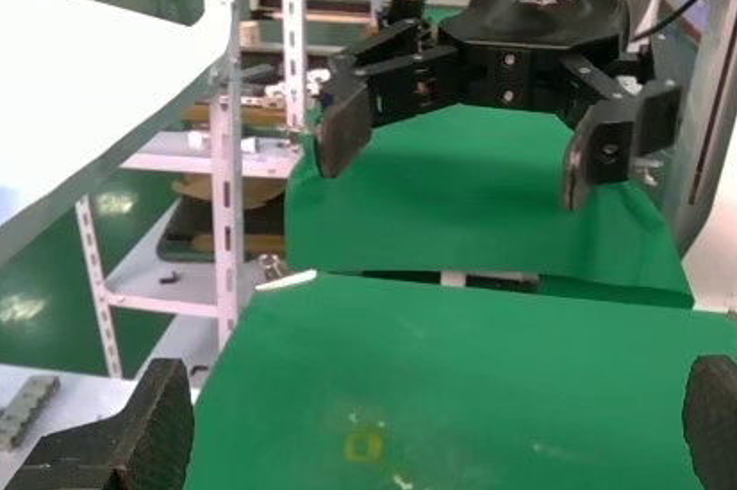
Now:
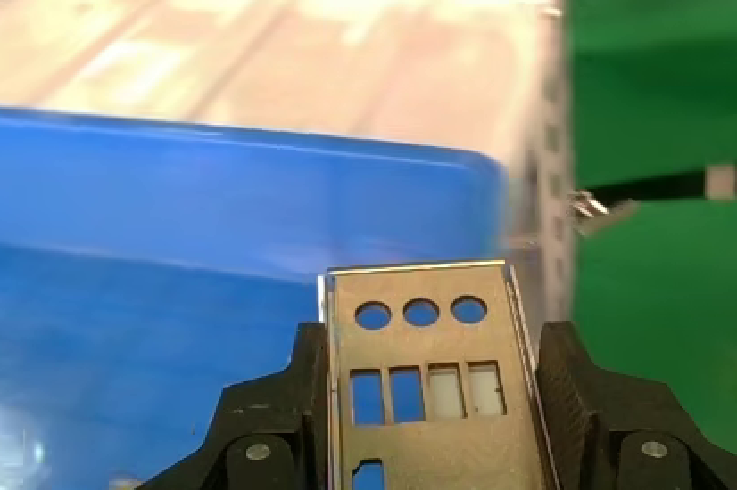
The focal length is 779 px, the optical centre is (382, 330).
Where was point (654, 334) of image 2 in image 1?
[285, 381]
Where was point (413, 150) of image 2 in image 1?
out of view
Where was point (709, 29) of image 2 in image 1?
[441, 148]
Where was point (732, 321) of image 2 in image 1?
[355, 380]
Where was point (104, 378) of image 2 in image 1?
out of view
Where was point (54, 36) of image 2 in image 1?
out of view
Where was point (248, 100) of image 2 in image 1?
out of view
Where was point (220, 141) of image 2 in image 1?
out of view
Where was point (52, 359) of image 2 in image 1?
out of view
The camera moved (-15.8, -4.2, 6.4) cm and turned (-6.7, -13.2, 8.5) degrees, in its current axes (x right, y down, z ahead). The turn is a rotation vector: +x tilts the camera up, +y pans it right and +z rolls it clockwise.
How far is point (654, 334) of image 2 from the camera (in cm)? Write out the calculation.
In image 1: (285, 381)
Lens distortion: small
Corrected for the turn = (285, 381) rotated by (6.7, 13.2, -8.5) degrees = (467, 290)
Disparity in x = 467 - 654 = -187 px
Pixels from centre = 467 - 382 = 85 px
Depth = (focal length * move right - pixels from centre * move ahead) / disparity = (779 * (-15.8) - 85 * 6.4) / (-187) = (-12308.2 - 544) / (-187) = -12852.2 / (-187) = 68.7 cm
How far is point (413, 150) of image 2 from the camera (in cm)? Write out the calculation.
In image 1: out of view, so can't triangulate
Depth by eye ~ 30.1 cm
